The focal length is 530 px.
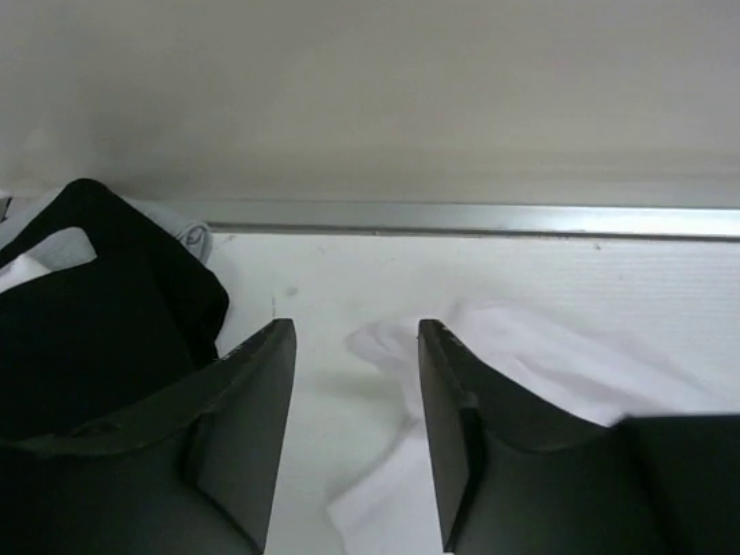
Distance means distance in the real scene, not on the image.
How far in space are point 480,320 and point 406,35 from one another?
18.2 cm

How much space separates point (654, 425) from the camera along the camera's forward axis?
0.119 feet

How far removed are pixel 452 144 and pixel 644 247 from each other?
0.144 meters

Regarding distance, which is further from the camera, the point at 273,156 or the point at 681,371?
the point at 273,156

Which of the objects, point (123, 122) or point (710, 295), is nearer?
point (710, 295)

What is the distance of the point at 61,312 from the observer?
0.323 metres

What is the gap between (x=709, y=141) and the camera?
29.7cm

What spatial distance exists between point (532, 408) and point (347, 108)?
264 mm

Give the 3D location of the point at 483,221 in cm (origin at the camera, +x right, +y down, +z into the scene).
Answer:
(8.1, -4.0, 37.6)

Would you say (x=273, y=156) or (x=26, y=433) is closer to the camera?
(x=26, y=433)

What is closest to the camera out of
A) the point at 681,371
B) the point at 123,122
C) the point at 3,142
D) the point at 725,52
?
the point at 725,52

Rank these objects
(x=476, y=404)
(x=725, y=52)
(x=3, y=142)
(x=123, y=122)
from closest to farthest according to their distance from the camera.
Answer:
(x=476, y=404), (x=725, y=52), (x=123, y=122), (x=3, y=142)

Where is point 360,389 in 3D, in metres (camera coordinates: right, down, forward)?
(-0.006, 0.073, 0.348)

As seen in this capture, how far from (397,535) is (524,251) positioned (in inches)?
7.81

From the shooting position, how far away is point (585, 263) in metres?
0.348

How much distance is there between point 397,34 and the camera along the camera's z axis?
254 mm

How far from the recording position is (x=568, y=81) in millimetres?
267

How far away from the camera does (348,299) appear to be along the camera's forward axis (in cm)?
37.3

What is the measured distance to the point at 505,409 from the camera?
0.083 meters

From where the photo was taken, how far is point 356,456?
0.333 meters

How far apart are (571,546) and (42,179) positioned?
0.533 m

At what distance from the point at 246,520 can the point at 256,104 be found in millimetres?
269

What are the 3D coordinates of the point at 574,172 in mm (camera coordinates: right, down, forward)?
(135, -69, 347)
